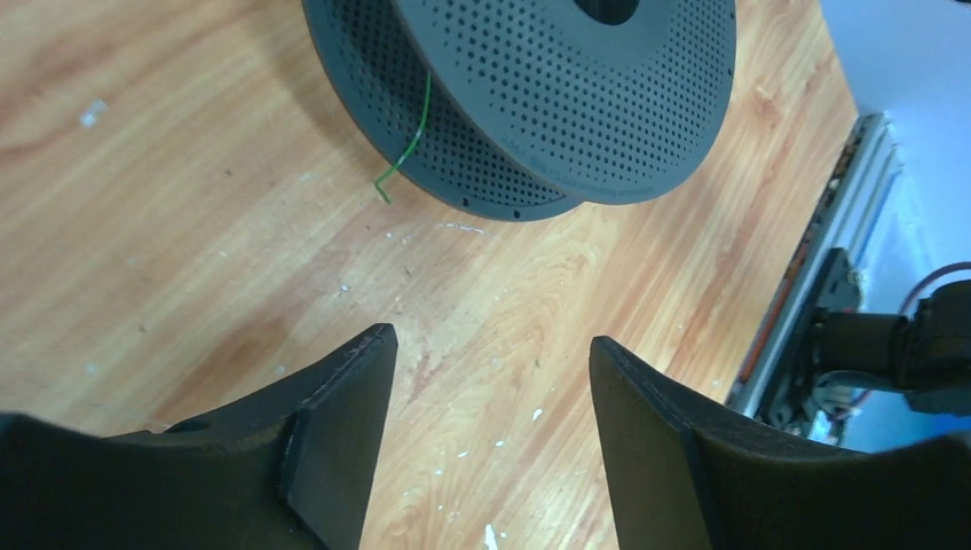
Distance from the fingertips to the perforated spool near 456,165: 108 mm.
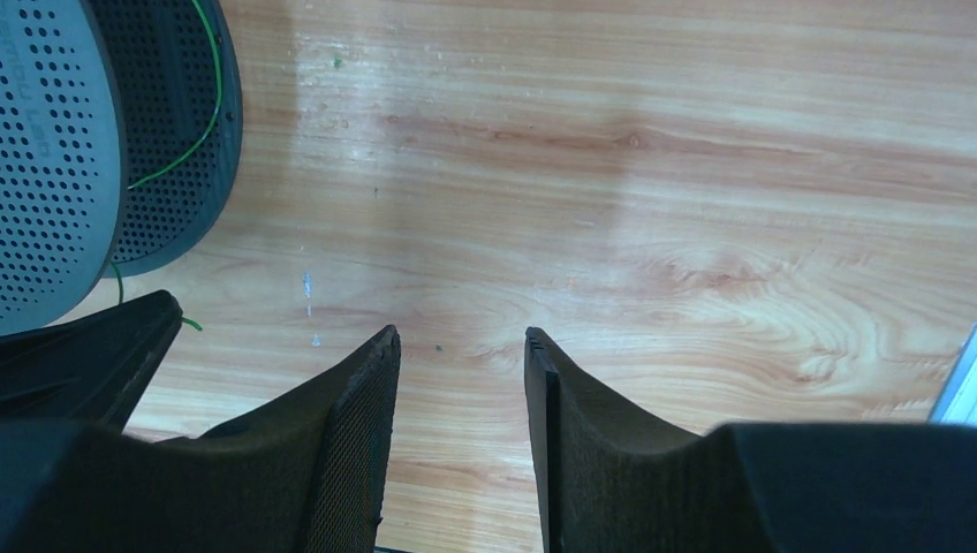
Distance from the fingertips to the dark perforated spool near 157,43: 185 mm.
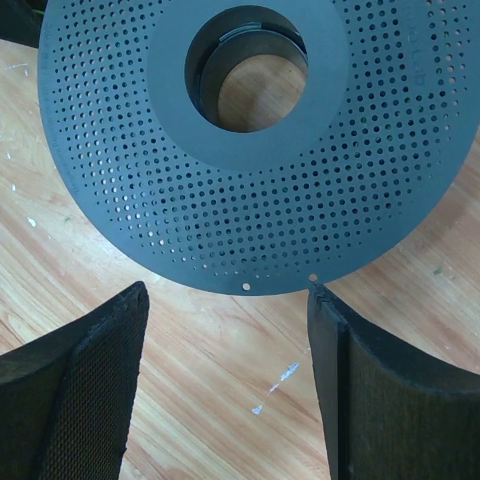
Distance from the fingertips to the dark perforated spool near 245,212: 50 mm.
